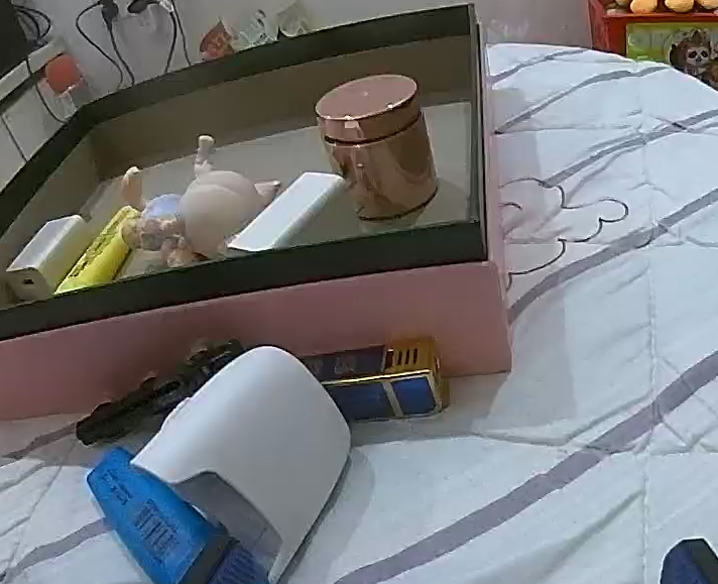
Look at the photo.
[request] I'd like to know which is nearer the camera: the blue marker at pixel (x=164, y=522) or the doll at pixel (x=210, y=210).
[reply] blue marker
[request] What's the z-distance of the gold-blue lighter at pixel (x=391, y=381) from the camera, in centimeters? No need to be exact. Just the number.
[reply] 19
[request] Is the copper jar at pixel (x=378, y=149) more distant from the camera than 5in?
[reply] Yes
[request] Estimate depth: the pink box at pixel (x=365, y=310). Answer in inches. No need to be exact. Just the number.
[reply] 8
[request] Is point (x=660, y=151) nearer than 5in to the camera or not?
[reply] No
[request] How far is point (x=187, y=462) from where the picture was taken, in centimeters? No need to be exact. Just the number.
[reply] 15
